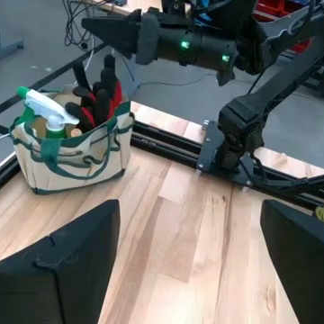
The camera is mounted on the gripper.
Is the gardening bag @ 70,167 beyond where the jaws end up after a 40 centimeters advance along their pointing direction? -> no
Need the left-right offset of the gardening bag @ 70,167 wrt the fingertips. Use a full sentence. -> Taken left-right from the claw, the gardening bag @ 70,167 is located 15.6 centimeters to the left.
